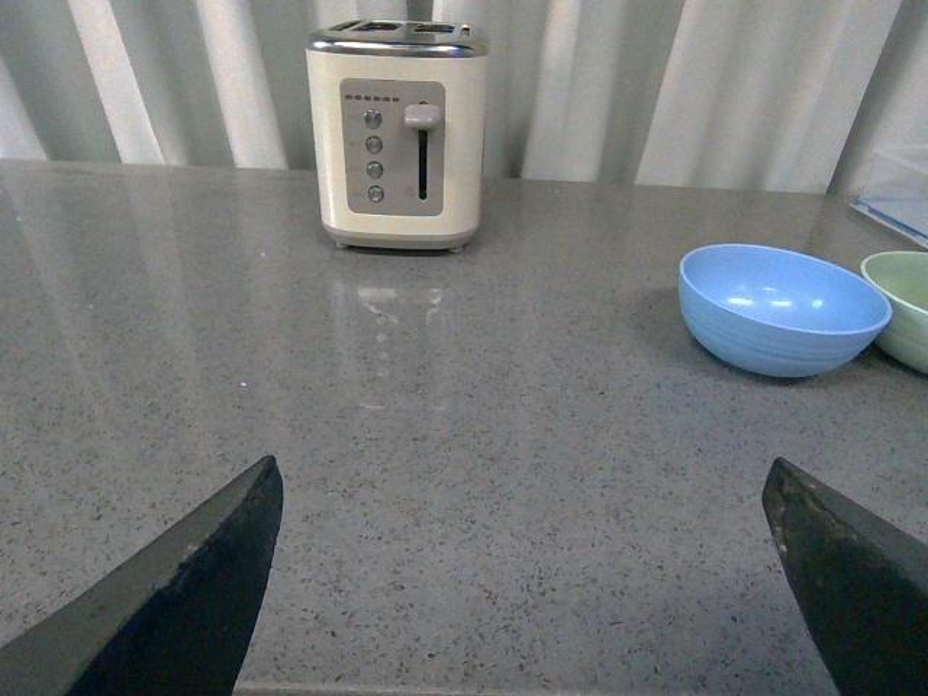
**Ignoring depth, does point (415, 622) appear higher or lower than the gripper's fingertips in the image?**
lower

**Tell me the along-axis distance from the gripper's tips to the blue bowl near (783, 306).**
32.1 cm

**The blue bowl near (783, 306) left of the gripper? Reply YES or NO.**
NO

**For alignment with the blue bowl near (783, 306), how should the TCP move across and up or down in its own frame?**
23.6 cm right / 11.7 cm down

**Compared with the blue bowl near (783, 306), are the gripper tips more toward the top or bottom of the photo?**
bottom

